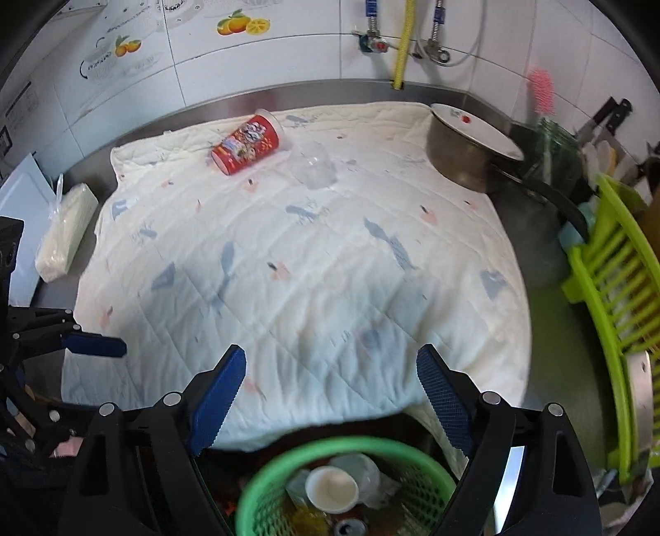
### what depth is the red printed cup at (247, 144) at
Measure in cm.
I'd say 35.4 cm.

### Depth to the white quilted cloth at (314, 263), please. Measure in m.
It's 0.278 m away.

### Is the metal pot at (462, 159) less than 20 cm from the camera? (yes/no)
no

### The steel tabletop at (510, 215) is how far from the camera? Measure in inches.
The steel tabletop at (510, 215) sits about 13.4 in away.

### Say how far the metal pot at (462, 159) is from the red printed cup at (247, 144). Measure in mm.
My estimate is 342 mm.

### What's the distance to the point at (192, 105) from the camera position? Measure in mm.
Around 369 mm.

